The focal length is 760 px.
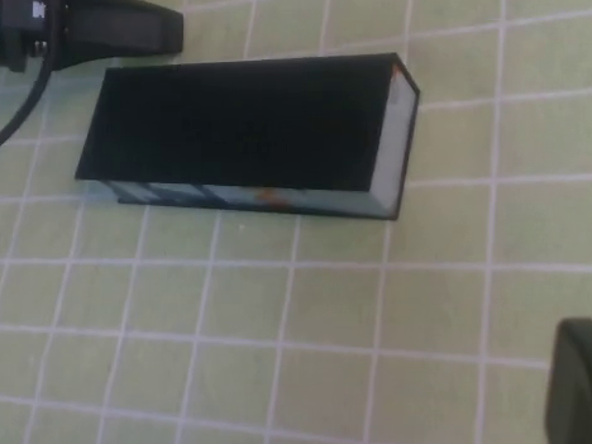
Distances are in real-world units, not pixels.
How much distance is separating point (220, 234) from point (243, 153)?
0.190 feet

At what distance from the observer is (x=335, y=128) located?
0.354 m

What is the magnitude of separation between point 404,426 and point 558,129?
0.497 feet

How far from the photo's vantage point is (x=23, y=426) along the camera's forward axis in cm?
43.1

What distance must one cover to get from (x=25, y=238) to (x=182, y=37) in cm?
15.9

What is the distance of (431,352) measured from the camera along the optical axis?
0.341 meters

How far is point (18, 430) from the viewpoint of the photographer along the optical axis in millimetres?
432

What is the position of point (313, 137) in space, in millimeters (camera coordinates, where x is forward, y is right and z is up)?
(358, 8, 39)

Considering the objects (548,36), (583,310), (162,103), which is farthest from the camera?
(162,103)

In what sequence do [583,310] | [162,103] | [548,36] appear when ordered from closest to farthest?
[583,310] < [548,36] < [162,103]

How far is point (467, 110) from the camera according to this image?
37.4cm

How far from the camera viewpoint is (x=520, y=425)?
1.028ft

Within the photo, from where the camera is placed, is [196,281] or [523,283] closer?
[523,283]

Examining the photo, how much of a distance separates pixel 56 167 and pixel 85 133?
0.094 feet

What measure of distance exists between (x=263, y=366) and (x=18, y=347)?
16.6 centimetres

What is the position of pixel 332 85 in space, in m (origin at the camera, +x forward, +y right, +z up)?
(0.362, 0.017, 0.064)

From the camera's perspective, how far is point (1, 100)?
55.0 centimetres

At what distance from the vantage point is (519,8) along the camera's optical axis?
38.0 centimetres

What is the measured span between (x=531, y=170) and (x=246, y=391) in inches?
6.77

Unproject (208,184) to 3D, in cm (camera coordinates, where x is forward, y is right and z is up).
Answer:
(37.8, -4.3, 1.9)

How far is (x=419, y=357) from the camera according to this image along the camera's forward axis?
0.343 metres

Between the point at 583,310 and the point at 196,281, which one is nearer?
the point at 583,310

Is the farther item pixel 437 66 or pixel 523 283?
pixel 437 66
